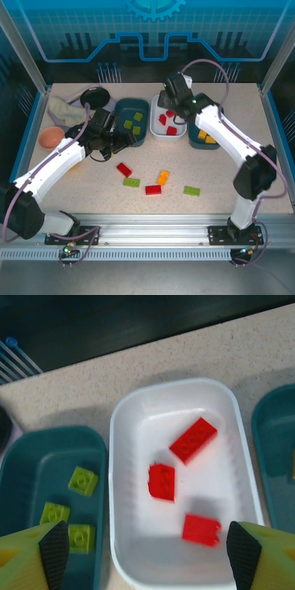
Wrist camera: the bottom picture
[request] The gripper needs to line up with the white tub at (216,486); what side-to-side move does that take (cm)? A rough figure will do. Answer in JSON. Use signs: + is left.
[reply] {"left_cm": -9}
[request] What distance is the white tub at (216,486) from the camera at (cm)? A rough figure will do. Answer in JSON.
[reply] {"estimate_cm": 32}
